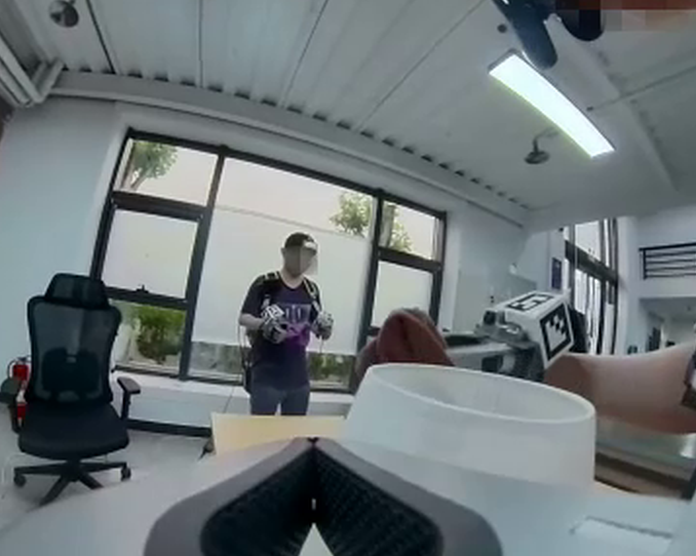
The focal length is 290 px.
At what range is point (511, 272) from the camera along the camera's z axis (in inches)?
116.44

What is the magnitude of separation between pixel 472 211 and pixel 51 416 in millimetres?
4112

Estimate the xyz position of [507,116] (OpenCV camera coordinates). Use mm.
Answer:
(1330, -1321, 2146)

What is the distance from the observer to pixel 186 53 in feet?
5.623

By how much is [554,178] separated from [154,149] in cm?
409.4

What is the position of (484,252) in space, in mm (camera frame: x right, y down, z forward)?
(1638, -310, 3423)

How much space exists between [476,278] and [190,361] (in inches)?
114.22

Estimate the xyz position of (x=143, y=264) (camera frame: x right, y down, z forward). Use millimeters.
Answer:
(-1771, -136, 2191)

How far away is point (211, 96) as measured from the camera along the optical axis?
2147 millimetres

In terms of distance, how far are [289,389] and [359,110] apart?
2.297 meters

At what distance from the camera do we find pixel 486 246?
3448 millimetres

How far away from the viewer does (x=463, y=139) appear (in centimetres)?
259.4

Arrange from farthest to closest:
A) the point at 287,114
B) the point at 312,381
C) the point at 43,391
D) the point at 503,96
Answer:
the point at 312,381 > the point at 287,114 > the point at 503,96 > the point at 43,391

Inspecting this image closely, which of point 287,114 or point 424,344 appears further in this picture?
point 287,114

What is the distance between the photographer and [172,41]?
1.582m

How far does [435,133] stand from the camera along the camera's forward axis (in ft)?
8.446

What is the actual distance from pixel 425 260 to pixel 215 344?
245.2 cm

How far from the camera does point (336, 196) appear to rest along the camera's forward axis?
3022mm

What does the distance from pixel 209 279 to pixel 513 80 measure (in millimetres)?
2630

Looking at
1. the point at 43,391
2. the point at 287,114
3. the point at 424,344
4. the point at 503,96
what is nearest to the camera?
the point at 424,344

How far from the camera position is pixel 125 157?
2154 millimetres

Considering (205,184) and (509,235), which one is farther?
(509,235)

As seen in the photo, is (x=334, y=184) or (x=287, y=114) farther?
(x=334, y=184)
